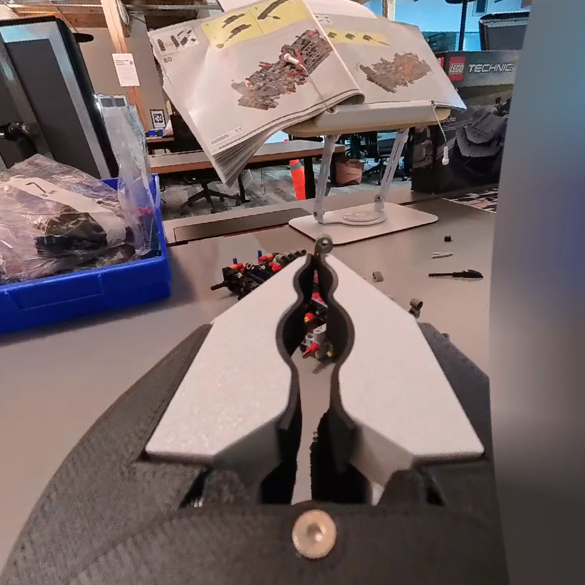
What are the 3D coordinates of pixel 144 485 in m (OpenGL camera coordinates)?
(-0.024, -0.032, -0.061)

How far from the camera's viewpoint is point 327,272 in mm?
119

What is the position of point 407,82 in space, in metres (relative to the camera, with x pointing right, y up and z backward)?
(0.185, 0.332, -0.537)

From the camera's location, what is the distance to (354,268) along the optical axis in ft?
1.426

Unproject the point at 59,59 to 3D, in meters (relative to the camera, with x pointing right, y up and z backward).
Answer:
(-0.385, 0.391, -0.614)

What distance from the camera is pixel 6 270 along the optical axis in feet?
1.205

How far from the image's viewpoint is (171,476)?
2.43 inches

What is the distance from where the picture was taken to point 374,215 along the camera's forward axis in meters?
0.592

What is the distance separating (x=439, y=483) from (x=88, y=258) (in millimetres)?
443

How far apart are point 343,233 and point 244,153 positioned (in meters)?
0.196

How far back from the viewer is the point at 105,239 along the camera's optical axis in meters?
0.430

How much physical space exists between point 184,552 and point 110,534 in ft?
0.047

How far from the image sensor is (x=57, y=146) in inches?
27.29

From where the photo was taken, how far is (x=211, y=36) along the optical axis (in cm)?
47.0

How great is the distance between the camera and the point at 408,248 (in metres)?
0.475

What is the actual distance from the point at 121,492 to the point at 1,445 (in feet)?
0.814
